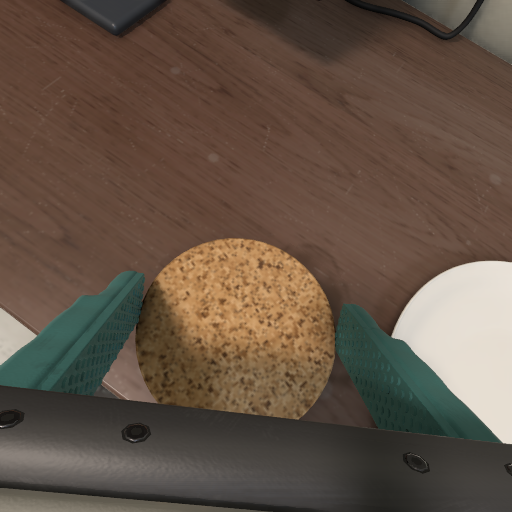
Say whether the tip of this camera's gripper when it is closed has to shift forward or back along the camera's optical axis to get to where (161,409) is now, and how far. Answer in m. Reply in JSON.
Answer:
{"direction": "back", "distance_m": 0.115}

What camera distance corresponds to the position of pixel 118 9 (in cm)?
30.4

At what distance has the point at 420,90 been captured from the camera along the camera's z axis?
0.34 m

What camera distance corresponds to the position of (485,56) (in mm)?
374

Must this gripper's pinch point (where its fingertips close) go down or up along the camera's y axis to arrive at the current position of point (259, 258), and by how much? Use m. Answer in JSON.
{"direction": "up", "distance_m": 0.026}

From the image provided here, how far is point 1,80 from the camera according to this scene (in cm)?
27.5

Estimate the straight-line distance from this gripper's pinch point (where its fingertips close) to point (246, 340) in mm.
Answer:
15

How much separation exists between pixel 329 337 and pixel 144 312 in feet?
0.31

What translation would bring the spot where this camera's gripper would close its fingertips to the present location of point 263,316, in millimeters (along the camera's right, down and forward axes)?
(10, 3, 2)

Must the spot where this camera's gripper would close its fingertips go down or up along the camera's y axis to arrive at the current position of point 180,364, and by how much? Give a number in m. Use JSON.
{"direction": "down", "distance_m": 0.023}

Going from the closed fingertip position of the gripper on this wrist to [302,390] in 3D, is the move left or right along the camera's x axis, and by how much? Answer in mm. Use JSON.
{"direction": "right", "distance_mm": 29}

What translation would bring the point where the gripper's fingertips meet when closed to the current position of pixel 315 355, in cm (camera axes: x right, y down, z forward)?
(3.6, 2.2, -0.1)

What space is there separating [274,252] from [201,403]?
0.276 ft

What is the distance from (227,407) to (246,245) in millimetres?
82

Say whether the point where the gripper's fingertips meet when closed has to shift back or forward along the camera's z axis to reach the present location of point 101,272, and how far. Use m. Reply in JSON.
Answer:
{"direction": "forward", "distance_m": 0.050}

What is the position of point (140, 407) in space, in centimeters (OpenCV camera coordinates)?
(-2.1, 2.8, 6.8)

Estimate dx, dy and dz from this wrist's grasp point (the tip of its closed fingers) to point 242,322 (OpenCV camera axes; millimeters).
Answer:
(0, 6, 0)

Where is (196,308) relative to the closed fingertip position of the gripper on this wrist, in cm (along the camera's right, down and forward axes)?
(-2.3, -0.1, -0.1)

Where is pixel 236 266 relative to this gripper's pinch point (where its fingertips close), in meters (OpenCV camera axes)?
(-0.004, -0.022, 0.010)

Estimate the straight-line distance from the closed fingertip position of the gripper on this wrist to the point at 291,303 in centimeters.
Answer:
2.6
